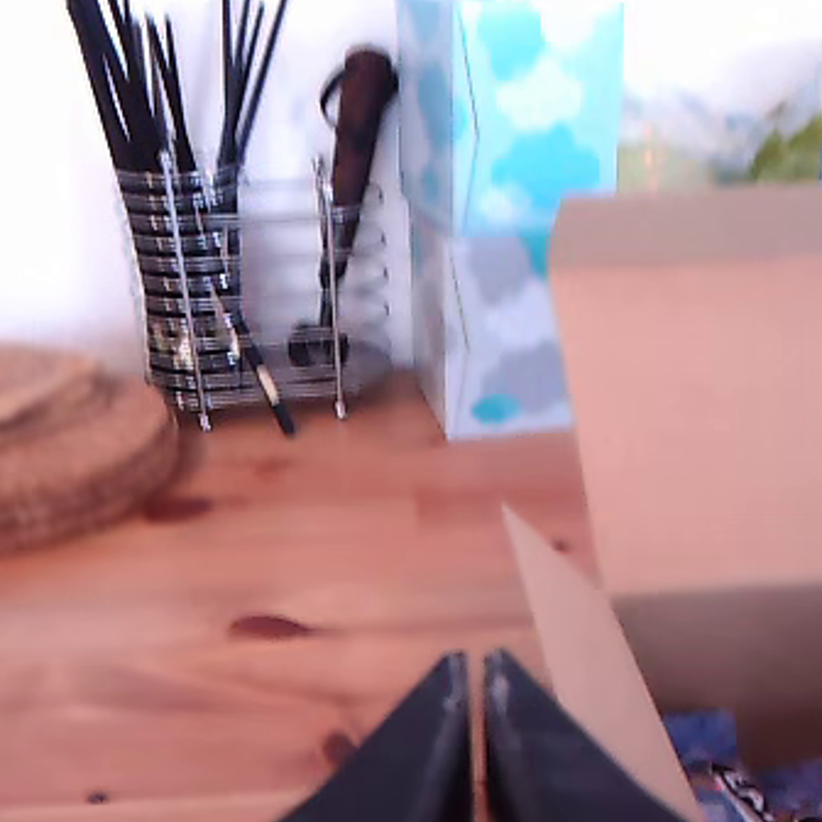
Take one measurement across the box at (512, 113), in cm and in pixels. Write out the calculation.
Actual size: about 12.5 cm
Endpoints: (399, 113), (617, 113)
Size in pixels = 617 - 399 = 218 px
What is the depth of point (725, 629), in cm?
33.8
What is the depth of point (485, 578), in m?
0.49
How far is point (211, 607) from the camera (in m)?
0.47
